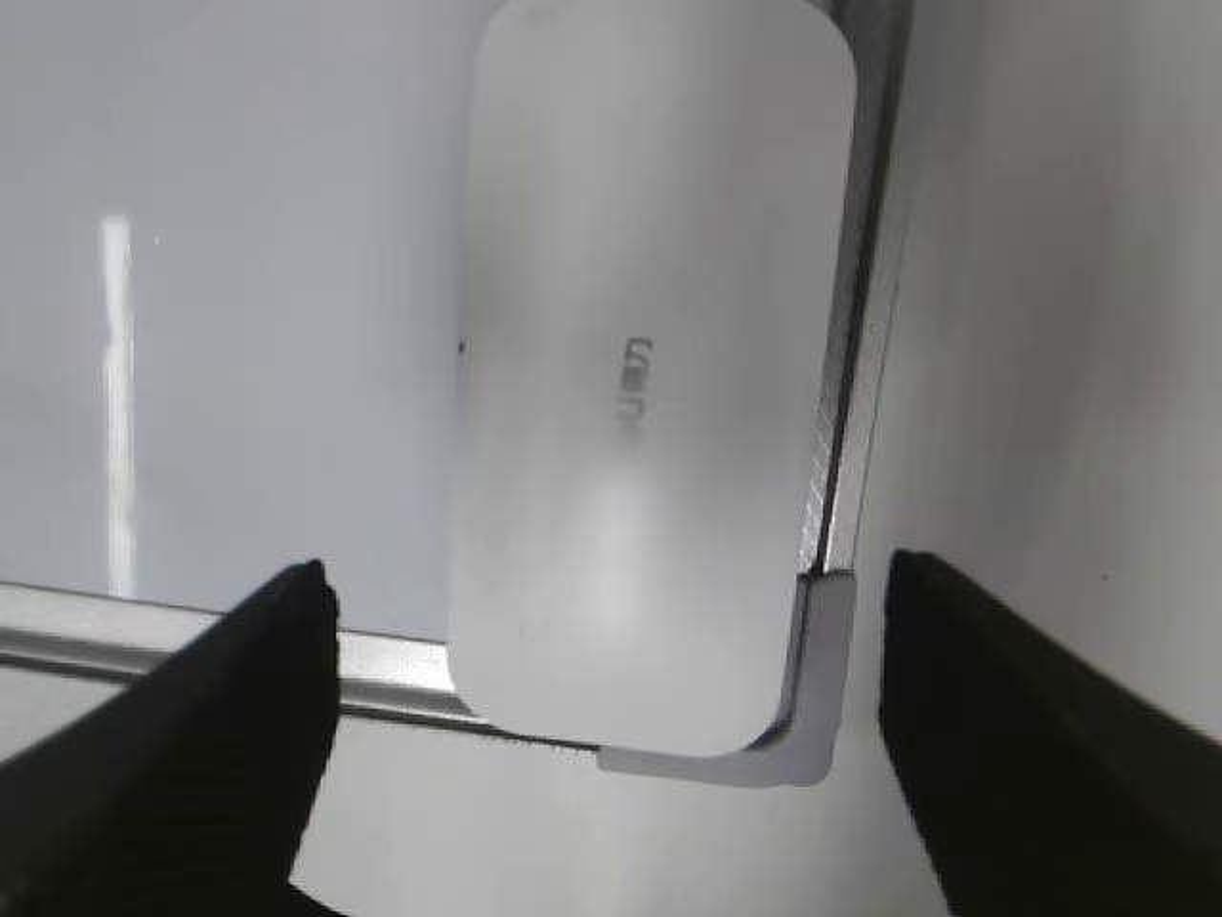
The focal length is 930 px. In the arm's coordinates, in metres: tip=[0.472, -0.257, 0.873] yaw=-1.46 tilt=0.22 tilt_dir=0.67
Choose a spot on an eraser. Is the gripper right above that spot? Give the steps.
Eraser: pixel (638, 363)
Where the gripper would land: (632, 497)
Offset right in the image ~ 0.001 m
Offset up in the image ~ 0.024 m
Image right, in the arm's axes = (cos(yaw), sin(yaw)) = (cos(-1.46), sin(-1.46)) = (0.111, -0.994)
Image up, in the arm's axes = (-sin(yaw), cos(yaw)) = (0.994, 0.111)
Move = offset right * image right + offset up * image up = 0.001 * (0.111, -0.994) + 0.024 * (0.994, 0.111) = (0.024, 0.002) m
New position = tip + move = (0.472, -0.257) + (0.024, 0.002) = (0.496, -0.255) m
Length of the move = sqrt(0.024**2 + 0.002**2) = 0.024 m
Lined up (within 0.02 m)? 0.024 >= 0.02, so no
